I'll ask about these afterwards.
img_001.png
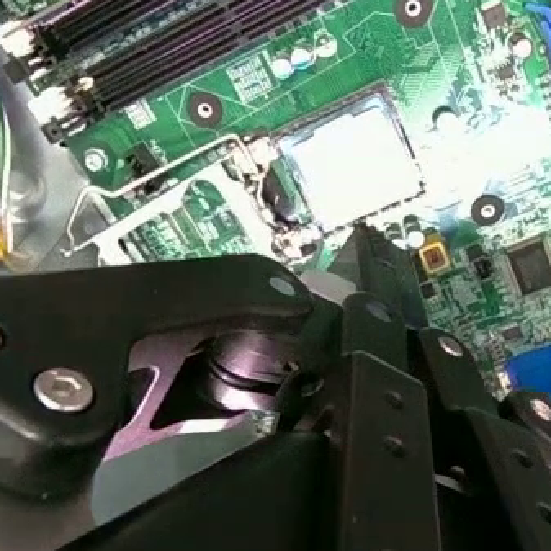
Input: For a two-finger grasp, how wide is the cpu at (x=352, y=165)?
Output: 4.0 cm
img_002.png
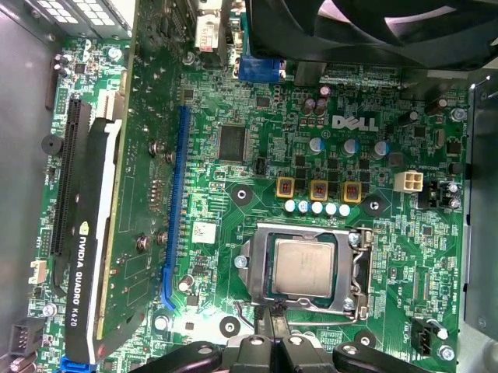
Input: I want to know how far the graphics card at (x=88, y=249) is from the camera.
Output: 10.7 cm
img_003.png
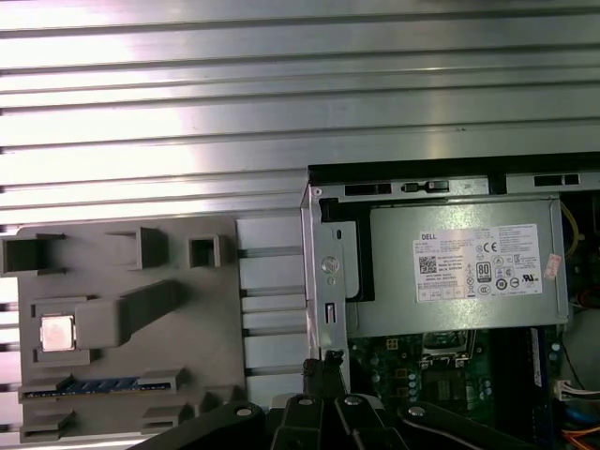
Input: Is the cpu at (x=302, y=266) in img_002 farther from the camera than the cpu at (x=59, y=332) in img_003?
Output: No
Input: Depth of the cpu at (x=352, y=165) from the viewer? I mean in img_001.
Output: 22.2 cm
